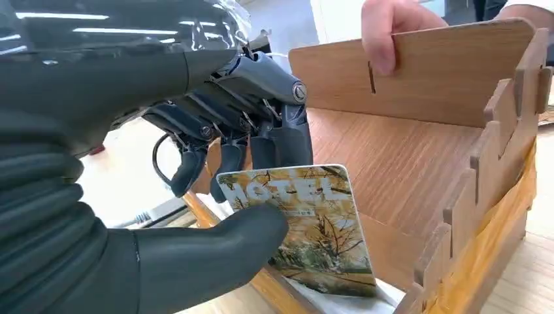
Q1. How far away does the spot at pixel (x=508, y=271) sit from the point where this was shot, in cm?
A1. 21.5cm

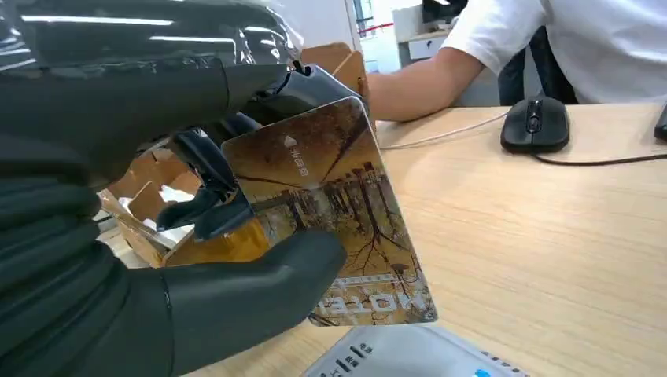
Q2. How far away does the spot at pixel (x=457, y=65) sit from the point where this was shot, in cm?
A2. 52.9cm

